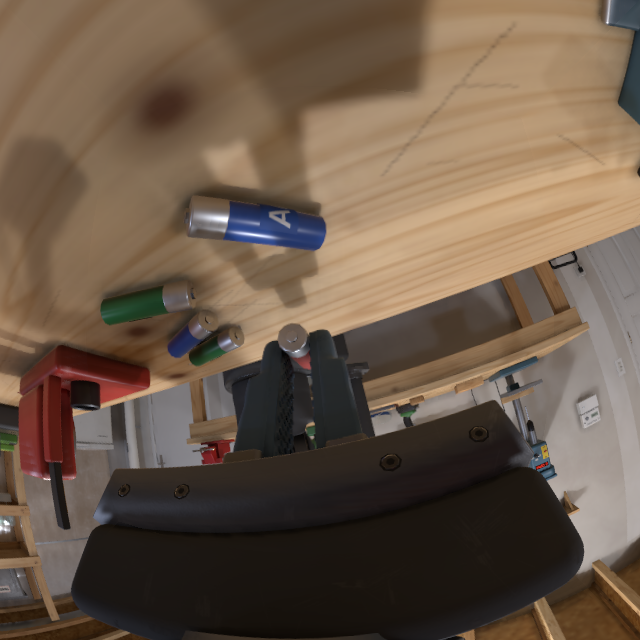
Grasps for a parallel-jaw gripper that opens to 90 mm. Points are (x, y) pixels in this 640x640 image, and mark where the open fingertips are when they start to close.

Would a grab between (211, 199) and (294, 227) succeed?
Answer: No

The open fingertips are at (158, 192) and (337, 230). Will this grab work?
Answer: Yes

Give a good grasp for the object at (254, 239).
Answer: [[242, 243], [272, 177]]

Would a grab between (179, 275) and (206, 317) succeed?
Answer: No

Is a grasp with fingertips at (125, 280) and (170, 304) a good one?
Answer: Yes

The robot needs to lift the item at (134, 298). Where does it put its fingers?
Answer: [[117, 267], [158, 318]]

